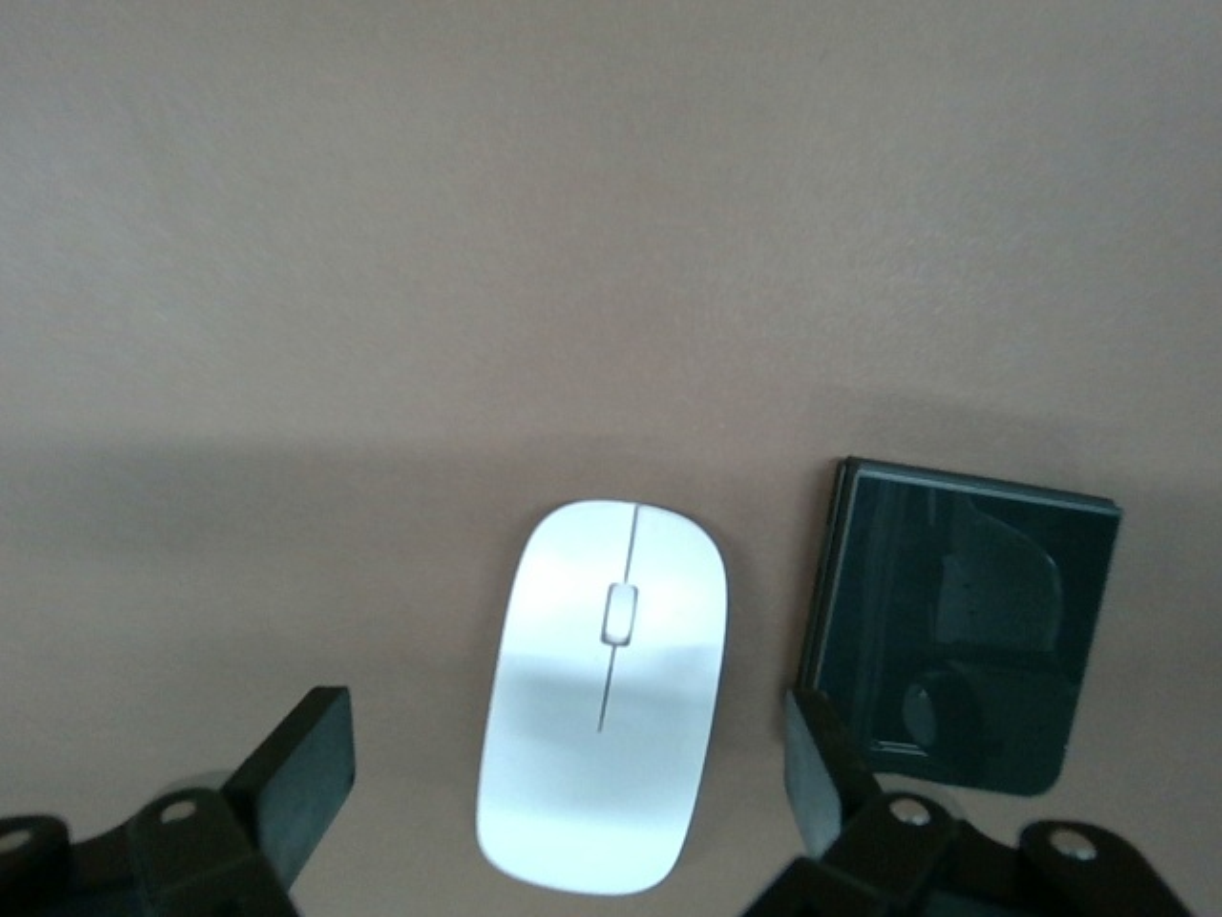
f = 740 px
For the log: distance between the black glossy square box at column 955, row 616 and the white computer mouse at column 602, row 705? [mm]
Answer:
93 mm
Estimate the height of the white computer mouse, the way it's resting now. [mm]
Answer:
It's 24 mm tall.
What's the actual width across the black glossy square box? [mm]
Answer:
That'd be about 70 mm.
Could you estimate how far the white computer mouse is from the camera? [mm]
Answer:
Somewhere near 182 mm.
